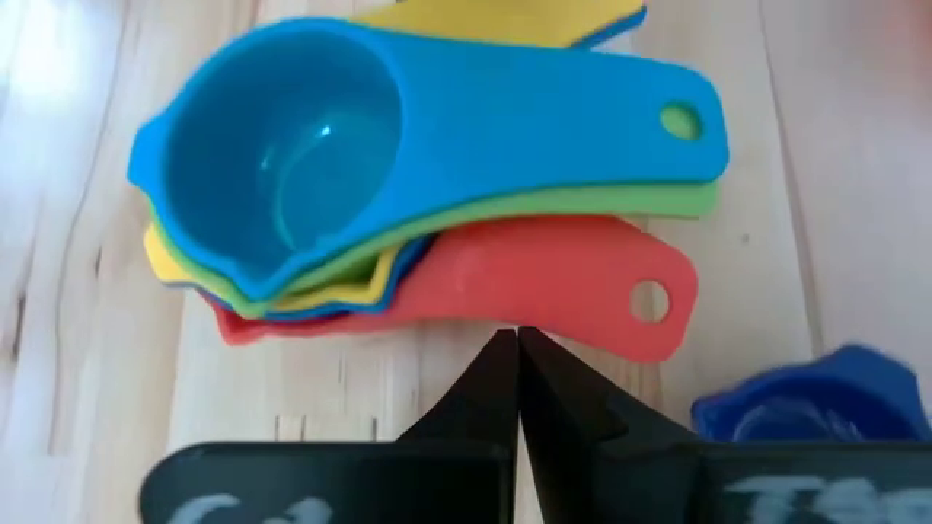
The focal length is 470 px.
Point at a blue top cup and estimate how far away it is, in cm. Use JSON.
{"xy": [344, 128], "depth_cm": 12.8}
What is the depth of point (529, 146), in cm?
9.8
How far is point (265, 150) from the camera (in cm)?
12.9
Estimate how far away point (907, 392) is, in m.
0.11
